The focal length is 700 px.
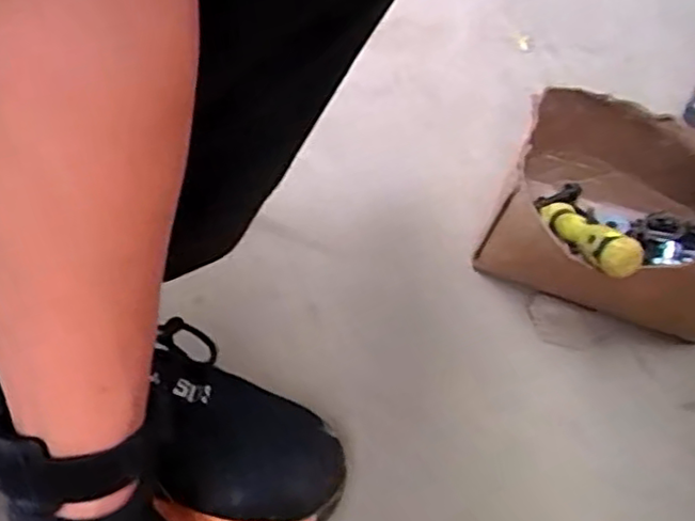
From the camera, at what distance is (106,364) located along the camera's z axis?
256mm

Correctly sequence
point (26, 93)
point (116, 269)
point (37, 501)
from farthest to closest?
point (37, 501) > point (116, 269) > point (26, 93)

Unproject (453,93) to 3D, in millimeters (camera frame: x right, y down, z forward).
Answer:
(119, -188, 785)

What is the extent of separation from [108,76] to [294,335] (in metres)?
0.36

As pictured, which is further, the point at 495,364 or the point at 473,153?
the point at 473,153

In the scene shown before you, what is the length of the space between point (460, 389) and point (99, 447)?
0.976ft

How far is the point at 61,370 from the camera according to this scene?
0.25 metres

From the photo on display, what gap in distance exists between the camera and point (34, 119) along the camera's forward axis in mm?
209

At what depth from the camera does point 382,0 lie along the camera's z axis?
0.30 m

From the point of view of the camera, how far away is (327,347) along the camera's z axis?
1.781ft

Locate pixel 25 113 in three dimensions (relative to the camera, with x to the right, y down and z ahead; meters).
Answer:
(-0.095, -0.043, 0.207)

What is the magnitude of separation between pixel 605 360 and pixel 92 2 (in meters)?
0.45

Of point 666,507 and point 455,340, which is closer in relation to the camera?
point 666,507

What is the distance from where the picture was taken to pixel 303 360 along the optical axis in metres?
0.54

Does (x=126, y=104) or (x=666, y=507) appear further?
(x=666, y=507)

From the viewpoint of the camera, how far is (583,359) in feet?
1.72

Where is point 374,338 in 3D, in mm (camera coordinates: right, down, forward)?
(21, 61, 542)

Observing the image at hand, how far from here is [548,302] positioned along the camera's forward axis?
54.7cm

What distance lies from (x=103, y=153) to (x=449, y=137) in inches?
21.57

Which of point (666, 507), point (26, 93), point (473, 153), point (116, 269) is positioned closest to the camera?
point (26, 93)

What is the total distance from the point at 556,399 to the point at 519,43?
47.8 cm

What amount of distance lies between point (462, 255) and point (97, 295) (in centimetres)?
39.9

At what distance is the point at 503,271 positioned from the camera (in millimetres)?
554
